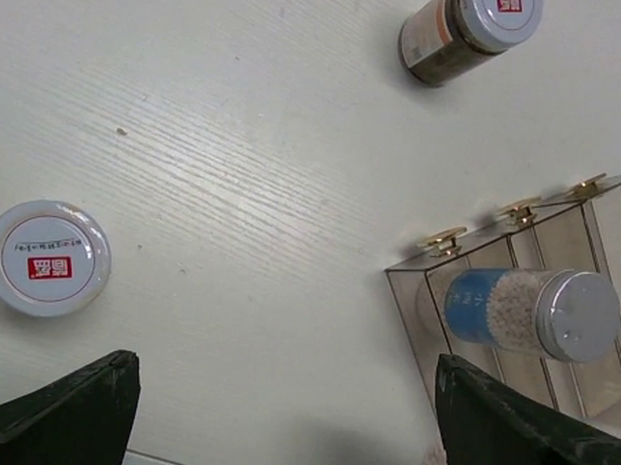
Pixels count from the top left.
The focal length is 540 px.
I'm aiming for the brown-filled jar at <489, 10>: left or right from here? right
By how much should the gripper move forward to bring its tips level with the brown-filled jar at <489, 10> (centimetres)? 30
